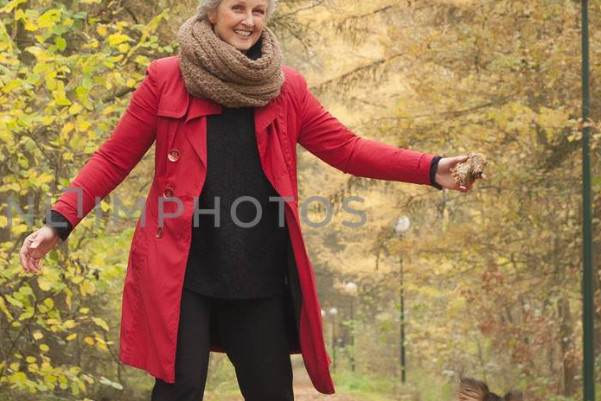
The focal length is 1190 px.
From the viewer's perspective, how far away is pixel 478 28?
62.1 ft

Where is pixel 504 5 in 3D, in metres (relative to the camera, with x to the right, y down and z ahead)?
(3.12, -3.01, 18.93)

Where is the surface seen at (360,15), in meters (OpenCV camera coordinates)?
(1.00, -3.17, 20.64)

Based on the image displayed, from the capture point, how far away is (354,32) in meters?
20.6

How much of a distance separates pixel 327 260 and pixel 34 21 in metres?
26.2

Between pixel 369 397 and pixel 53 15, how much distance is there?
20.5 m

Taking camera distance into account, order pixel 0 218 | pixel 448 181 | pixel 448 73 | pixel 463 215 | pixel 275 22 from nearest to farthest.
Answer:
pixel 448 181 < pixel 0 218 < pixel 275 22 < pixel 448 73 < pixel 463 215

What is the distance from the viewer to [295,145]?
5.02 meters

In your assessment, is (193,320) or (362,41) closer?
(193,320)

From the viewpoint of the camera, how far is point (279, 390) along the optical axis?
4861 mm

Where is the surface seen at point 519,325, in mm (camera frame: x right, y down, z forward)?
(3824, 2205, 21609)

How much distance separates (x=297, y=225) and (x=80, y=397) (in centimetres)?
1113

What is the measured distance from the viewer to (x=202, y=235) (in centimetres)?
479

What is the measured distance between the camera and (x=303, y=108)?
16.5 ft

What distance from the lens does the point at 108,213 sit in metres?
10.1

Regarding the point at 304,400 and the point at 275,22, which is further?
the point at 304,400

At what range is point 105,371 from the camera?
16008 mm

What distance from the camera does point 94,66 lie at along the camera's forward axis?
9.30 meters

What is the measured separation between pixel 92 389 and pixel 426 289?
15.3m

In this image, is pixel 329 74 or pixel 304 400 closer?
pixel 329 74

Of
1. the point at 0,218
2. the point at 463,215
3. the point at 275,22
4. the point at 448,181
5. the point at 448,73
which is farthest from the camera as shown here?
the point at 463,215

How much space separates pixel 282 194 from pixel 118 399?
43.4 feet

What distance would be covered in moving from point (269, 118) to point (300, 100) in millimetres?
242
